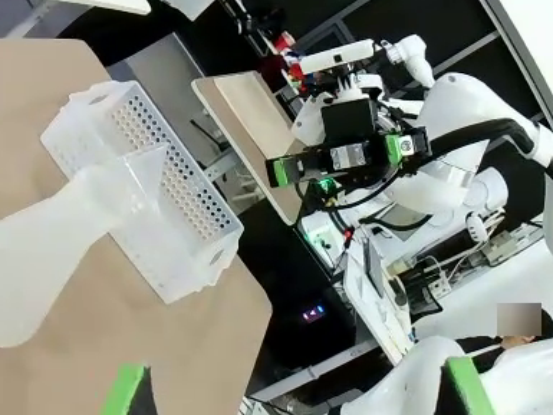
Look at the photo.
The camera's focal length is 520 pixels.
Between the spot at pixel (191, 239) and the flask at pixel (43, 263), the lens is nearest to the flask at pixel (43, 263).
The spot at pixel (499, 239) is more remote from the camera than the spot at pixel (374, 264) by 2.02 m.
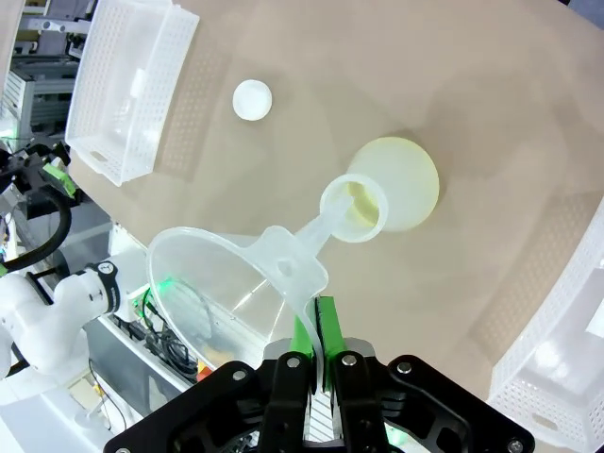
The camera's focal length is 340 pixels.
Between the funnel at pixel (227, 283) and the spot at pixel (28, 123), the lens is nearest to the funnel at pixel (227, 283).
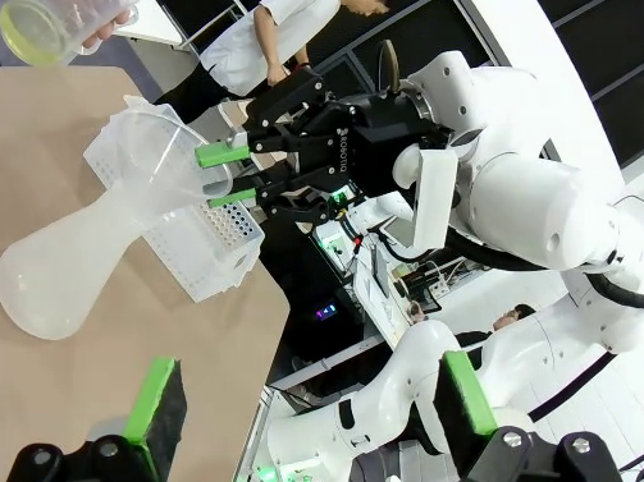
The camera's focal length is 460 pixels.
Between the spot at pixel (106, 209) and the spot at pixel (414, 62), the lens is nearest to the spot at pixel (106, 209).
